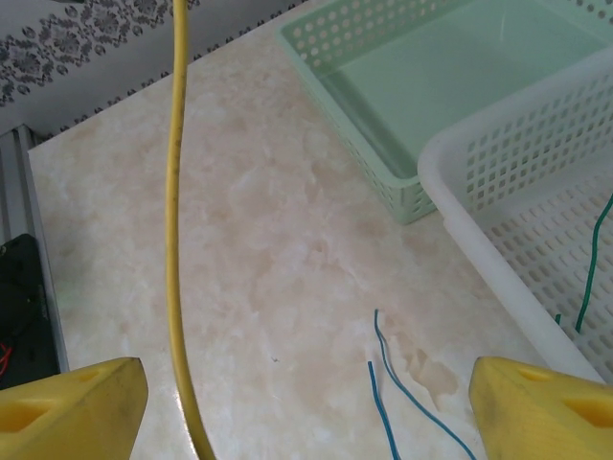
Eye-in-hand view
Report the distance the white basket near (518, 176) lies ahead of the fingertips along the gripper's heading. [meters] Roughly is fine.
Around 0.24 meters to go.

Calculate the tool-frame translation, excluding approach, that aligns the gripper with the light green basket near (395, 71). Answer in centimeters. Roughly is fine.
Move 11 centimeters right and 5 centimeters up.

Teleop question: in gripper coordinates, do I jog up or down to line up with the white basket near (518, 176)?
Move the gripper down.

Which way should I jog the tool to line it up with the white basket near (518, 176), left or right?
I'm going with right.

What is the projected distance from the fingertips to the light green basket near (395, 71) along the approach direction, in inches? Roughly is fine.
Still 17 inches.

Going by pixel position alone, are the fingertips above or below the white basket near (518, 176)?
In the image, the fingertips are below the white basket near (518, 176).

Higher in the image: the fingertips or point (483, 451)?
The fingertips are higher in the image.

